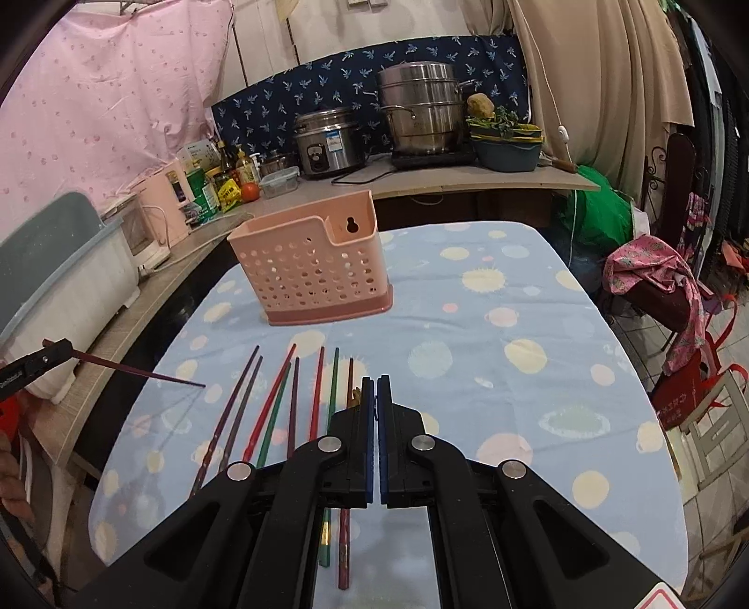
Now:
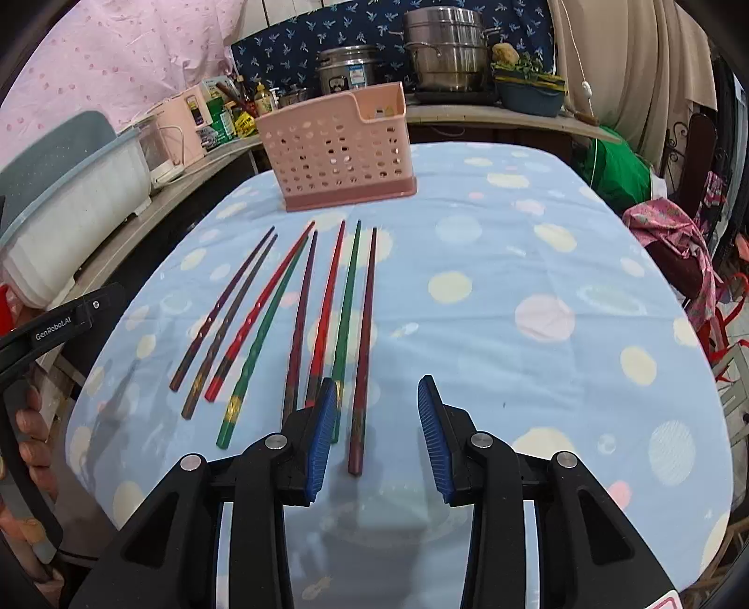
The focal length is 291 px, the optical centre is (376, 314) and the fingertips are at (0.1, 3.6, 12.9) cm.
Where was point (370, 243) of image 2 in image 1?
[348, 377]
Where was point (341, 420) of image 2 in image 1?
[330, 550]
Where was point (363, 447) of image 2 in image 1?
[348, 570]
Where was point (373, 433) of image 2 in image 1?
[358, 557]
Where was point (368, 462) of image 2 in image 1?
[355, 578]
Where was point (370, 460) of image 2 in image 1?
[355, 578]
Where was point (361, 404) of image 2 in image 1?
[345, 539]
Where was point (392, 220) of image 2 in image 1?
[367, 347]
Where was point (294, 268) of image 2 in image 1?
[280, 400]
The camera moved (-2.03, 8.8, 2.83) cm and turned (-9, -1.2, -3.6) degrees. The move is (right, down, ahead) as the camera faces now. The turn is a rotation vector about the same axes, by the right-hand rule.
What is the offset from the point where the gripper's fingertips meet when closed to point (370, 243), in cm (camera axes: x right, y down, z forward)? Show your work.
Same point in image 1: (348, 377)
Lens distortion: small
Without the rotation = (348, 377) rotated by (9, 1.2, 3.6) degrees = (352, 329)
Parallax in y = 329 - 243 = 86 px
Pixels from centre = 329 - 314 = 15 px
Depth = (focal length * move down - pixels from centre * move ahead) / parallax = (291 * 8.8 - 15 * 2.83) / 86 = (2560.8 - 42.45) / 86 = 2518.35 / 86 = 29.3 cm
Right of the camera: about -0.6 cm
Down from the camera: about -7.3 cm
Offset = (right, down, depth) - fingertips = (-0.6, -7.3, 29.3) - (0.1, 3.6, 12.9) = (-0.7, -10.9, 16.4) cm
Between the fingers? no
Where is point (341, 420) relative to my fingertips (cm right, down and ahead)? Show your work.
Same point in image 1: (330, 550)
Lens distortion: too large to triangulate
Depth by eye: about 16.8 cm
Right of the camera: about -2.2 cm
Down from the camera: about 6.5 cm
Offset = (right, down, depth) - fingertips = (-2.2, 6.5, 16.8) - (0.1, 3.6, 12.9) = (-2.3, 2.9, 3.9) cm
Between the fingers? no
